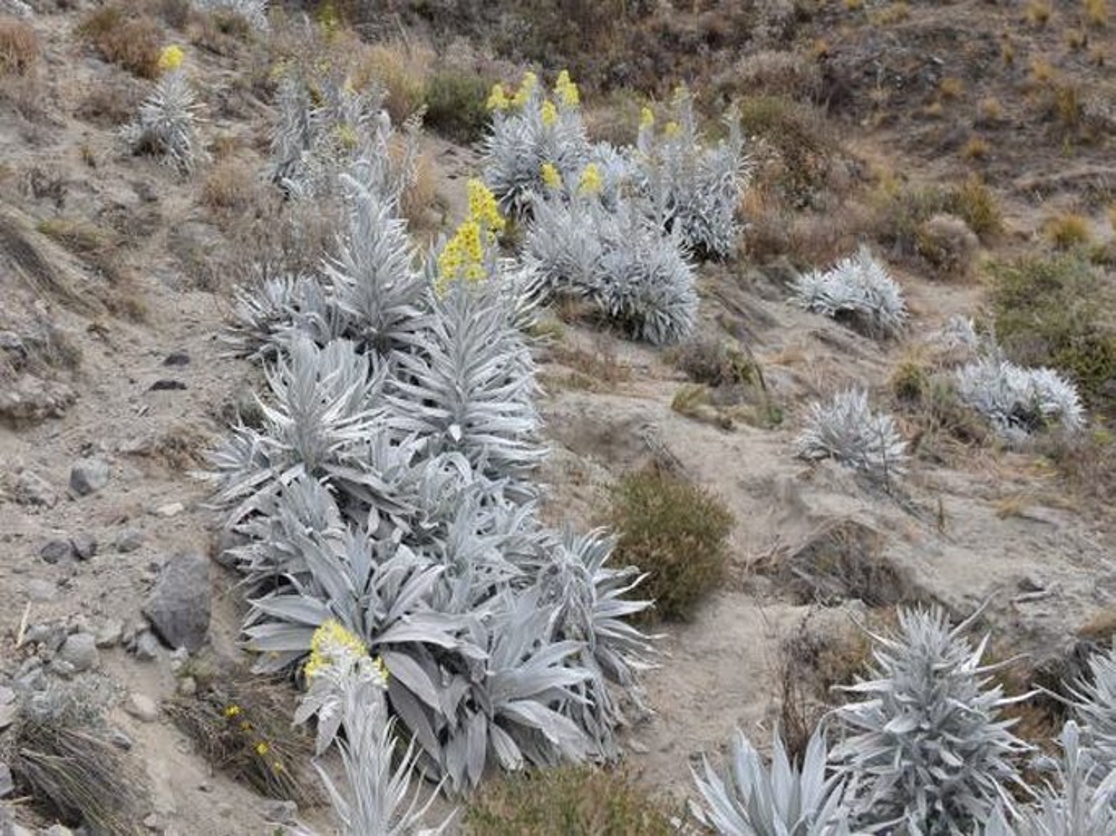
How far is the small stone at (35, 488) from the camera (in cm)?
397.1
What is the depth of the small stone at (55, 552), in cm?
367.0
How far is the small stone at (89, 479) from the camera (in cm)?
414.5
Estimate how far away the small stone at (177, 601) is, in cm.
353.9
